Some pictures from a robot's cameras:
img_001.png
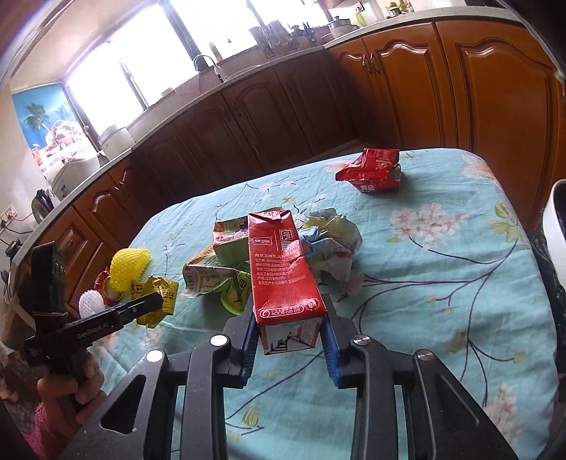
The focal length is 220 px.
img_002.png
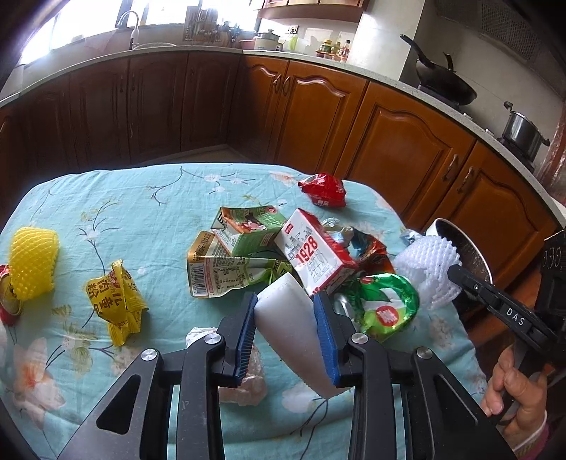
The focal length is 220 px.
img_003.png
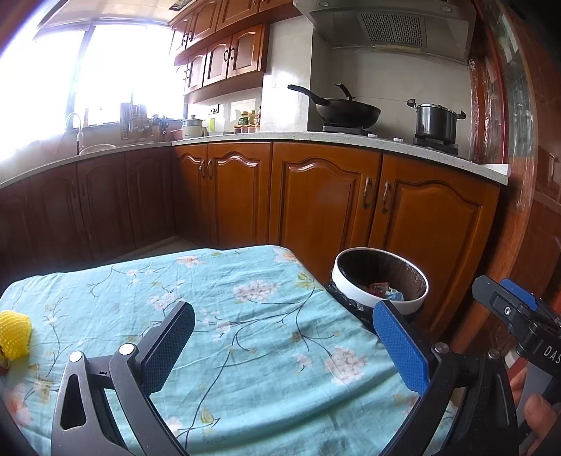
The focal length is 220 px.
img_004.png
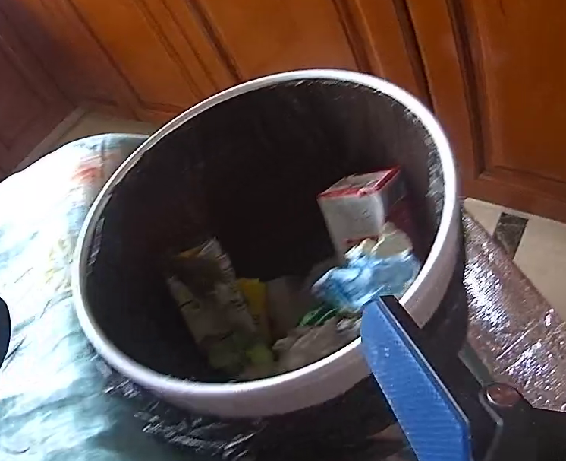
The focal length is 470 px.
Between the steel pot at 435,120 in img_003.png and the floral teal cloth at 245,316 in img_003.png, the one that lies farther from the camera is the steel pot.
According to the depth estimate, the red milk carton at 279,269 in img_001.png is 10.3 cm from the camera.
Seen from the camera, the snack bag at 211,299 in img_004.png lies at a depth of 28.1 cm.
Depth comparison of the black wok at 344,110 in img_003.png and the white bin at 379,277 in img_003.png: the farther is the black wok.
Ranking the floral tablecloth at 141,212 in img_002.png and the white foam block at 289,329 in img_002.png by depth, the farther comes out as the floral tablecloth.
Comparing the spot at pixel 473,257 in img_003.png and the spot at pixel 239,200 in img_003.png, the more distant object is the spot at pixel 239,200 in img_003.png.
